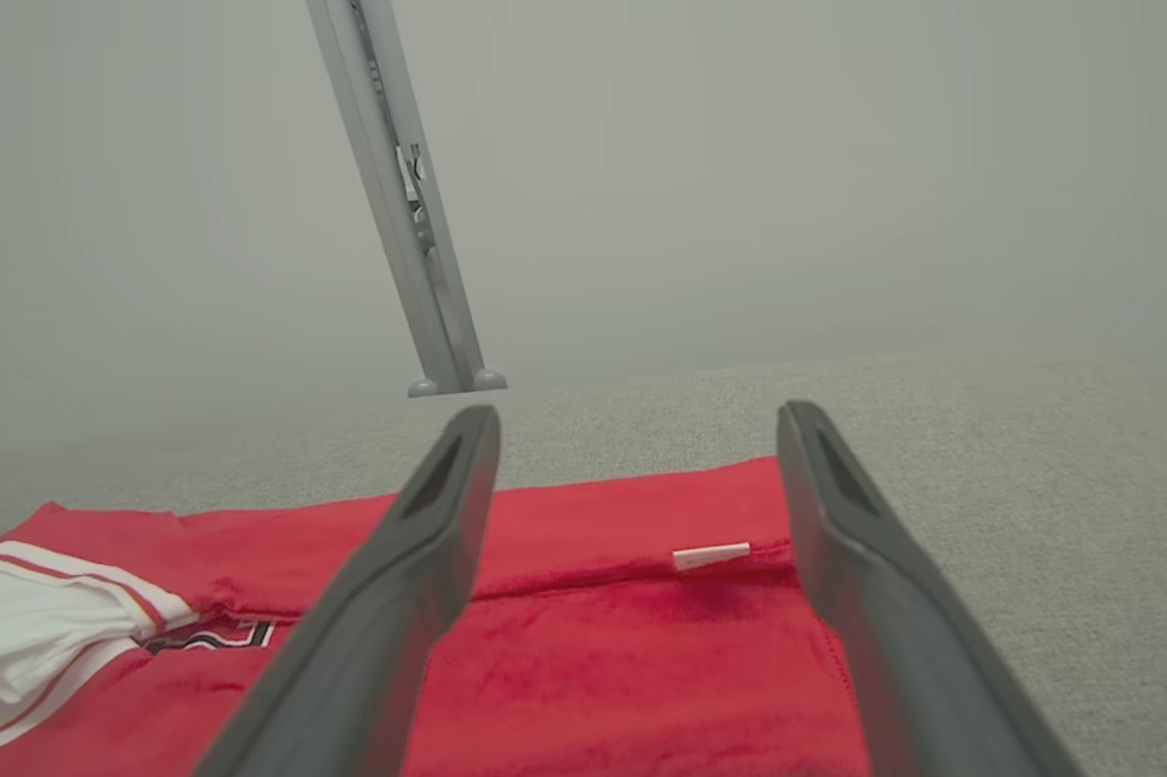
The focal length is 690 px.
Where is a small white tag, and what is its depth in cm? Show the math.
Location: (688, 557)
Endpoints: (675, 561), (749, 551)
Apparent span = √((749 - 675)² + (561 - 551)²) = 75 px
True span ≈ 2.6 cm
Distance = focal length × true span / apparent span = 690 × 2.6 / 75 = 23.9 cm
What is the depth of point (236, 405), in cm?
83.7
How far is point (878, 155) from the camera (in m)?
0.66
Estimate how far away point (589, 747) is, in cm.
20.2
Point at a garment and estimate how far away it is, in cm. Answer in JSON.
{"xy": [632, 676], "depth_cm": 22.3}
